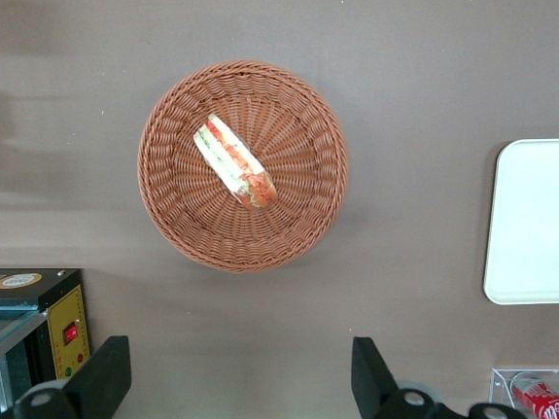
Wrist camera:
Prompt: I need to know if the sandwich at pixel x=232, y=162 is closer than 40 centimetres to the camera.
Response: No.

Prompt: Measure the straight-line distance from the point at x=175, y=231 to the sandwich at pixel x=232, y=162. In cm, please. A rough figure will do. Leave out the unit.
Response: 15

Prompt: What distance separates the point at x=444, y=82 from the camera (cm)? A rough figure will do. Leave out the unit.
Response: 56

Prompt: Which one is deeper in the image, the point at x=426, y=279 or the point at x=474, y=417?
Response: point at x=426, y=279

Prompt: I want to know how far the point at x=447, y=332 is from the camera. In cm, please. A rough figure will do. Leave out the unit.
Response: 64

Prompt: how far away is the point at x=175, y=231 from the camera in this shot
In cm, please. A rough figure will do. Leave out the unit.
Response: 55

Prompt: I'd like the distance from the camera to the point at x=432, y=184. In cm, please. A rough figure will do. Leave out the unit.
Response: 59

